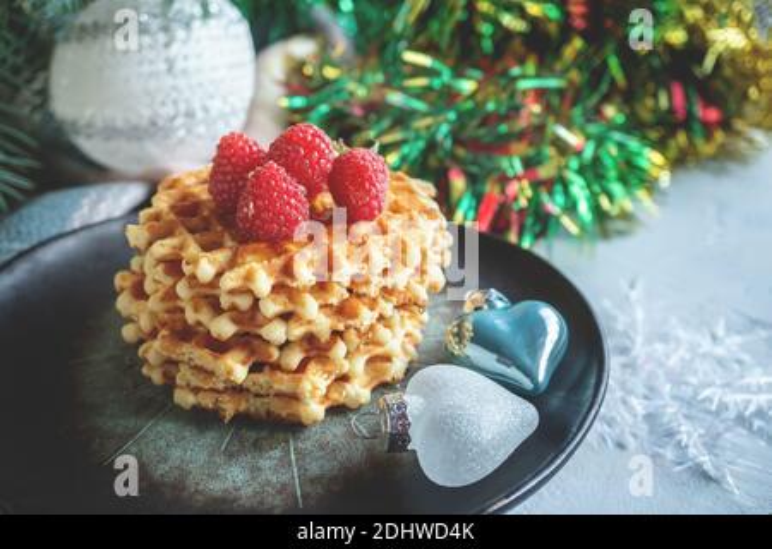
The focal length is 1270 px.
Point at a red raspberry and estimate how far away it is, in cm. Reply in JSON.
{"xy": [271, 205], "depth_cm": 36.3}
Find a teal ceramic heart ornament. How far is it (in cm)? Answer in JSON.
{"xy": [510, 342], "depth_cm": 38.2}
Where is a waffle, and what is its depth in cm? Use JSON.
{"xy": [280, 302], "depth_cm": 36.3}
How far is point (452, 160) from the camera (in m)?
0.498
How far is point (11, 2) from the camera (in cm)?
46.8
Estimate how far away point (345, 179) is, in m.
0.376
